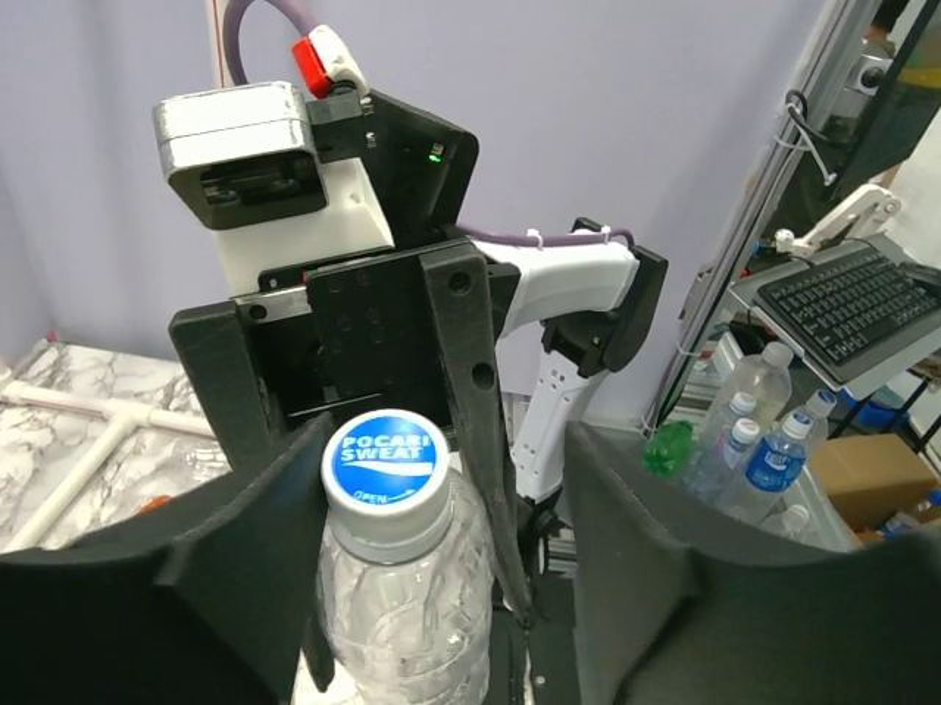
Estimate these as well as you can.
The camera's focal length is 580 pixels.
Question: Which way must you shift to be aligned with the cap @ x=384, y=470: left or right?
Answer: left

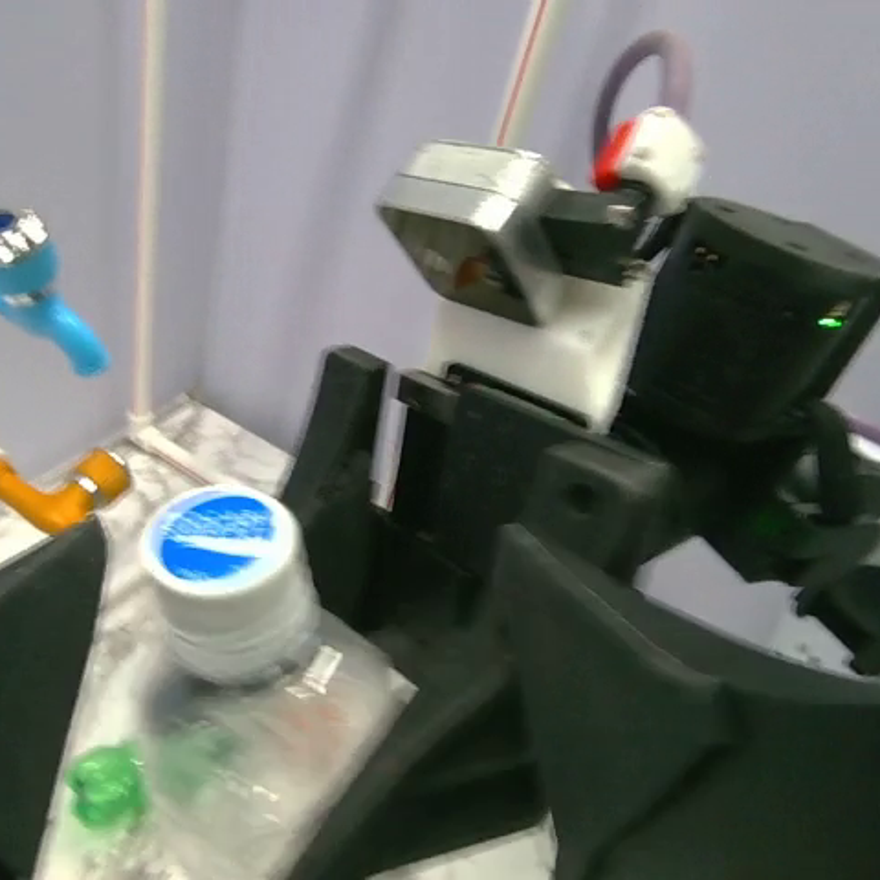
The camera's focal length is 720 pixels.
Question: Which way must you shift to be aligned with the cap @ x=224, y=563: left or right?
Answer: left

